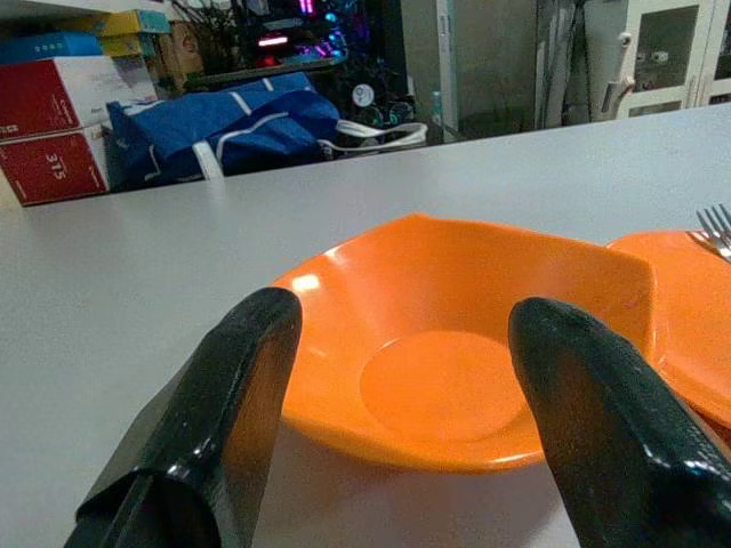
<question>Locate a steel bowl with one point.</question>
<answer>Not in this picture</answer>
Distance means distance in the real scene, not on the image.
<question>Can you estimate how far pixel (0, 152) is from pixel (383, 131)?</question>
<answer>624 millimeters</answer>
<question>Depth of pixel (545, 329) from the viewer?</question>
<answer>87 millimeters</answer>
